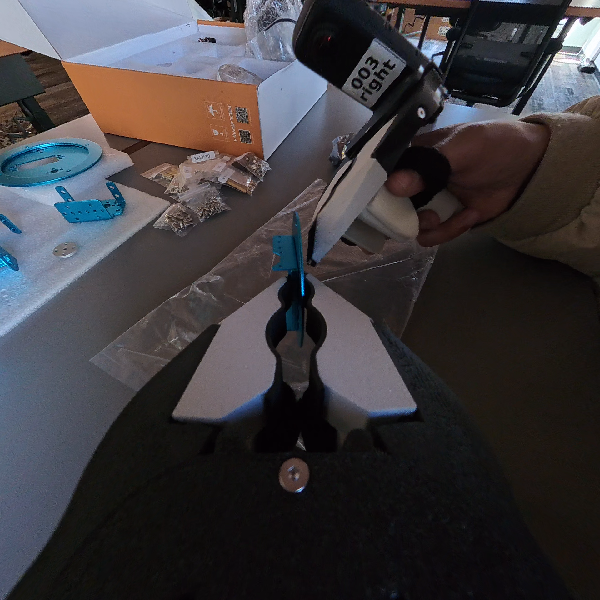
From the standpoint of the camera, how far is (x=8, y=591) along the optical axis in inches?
4.84

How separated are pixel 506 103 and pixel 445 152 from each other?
7.258 feet

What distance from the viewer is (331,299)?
10.9 cm

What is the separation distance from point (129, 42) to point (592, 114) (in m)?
0.610

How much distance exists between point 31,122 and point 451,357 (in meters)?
1.590

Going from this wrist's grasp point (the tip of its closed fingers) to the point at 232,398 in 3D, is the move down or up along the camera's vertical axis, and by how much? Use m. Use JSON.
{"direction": "down", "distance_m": 0.041}

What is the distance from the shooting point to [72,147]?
33.5 cm

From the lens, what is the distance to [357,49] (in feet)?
0.568

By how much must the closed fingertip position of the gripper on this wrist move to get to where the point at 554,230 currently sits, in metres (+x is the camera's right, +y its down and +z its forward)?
(0.214, -0.044, 0.059)

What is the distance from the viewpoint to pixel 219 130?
339mm

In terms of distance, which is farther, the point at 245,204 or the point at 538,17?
the point at 538,17

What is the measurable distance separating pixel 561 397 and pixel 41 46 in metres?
0.686

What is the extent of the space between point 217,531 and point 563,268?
1.173ft

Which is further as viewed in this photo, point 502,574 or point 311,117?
point 311,117

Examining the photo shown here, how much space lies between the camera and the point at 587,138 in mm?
175

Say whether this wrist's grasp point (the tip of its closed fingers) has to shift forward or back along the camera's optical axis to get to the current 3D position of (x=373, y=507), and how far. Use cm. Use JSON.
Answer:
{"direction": "back", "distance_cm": 10.7}

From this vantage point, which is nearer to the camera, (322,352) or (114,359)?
(322,352)

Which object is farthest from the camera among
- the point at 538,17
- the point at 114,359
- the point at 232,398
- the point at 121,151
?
the point at 538,17

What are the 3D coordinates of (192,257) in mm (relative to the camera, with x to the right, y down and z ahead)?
(-108, -42, 253)

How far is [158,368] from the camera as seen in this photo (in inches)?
7.06

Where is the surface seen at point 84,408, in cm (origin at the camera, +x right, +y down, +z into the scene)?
(-14.6, 7.3, 17.1)

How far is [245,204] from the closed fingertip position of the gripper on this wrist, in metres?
0.193

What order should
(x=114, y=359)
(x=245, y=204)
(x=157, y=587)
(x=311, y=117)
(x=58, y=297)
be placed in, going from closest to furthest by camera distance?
1. (x=157, y=587)
2. (x=114, y=359)
3. (x=58, y=297)
4. (x=245, y=204)
5. (x=311, y=117)

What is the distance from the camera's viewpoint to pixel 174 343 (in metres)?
0.192

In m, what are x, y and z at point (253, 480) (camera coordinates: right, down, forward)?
(-0.009, 0.035, 0.049)

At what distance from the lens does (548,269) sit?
0.828ft

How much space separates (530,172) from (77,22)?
683mm
